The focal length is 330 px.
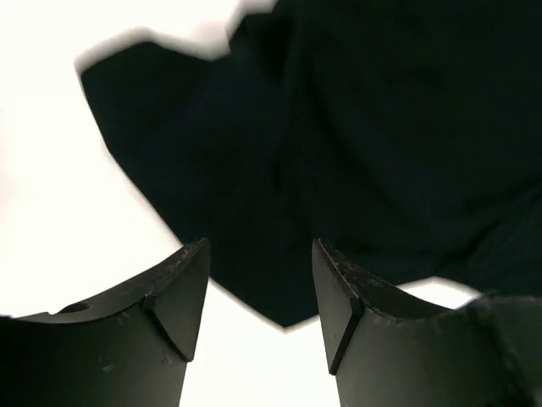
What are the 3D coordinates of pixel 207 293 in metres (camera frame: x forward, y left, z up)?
(0.291, 0.058, -0.075)

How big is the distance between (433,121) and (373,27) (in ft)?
0.334

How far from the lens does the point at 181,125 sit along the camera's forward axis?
0.837 feet

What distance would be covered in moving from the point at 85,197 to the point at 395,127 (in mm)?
265

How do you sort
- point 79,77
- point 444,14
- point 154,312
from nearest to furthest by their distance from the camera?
point 154,312 → point 79,77 → point 444,14

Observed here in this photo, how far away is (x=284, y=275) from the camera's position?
30.2cm

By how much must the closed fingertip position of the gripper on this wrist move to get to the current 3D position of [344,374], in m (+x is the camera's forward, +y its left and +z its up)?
(-0.036, -0.030, -0.041)

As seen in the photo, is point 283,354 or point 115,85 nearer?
point 115,85

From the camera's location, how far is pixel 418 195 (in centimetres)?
32.0

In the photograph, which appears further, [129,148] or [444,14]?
[444,14]

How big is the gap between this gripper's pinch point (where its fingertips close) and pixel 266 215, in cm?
13.6

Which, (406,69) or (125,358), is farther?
(406,69)

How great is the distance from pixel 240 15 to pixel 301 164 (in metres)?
0.125

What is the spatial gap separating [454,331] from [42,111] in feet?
0.906

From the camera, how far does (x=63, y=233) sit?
0.819 ft

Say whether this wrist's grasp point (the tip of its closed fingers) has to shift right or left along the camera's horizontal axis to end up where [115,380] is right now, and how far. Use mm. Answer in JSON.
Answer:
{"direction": "left", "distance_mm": 31}

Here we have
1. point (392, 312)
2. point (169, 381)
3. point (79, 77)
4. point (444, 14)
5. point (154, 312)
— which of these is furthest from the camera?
point (444, 14)

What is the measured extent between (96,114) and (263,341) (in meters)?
0.243

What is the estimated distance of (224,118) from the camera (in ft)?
0.855

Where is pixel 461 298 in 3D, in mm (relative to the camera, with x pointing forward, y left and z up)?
(375, -214, -102)

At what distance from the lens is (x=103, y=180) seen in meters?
0.250

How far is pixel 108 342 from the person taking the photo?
0.073 metres

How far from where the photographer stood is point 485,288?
0.374m

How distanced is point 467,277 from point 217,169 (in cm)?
29.8

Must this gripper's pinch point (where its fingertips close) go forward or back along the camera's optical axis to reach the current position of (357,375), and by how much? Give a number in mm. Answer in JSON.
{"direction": "back", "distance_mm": 49}

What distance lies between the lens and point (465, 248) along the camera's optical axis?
351 mm

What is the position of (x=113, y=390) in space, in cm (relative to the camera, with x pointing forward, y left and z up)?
(7.6, 3.7, -4.2)
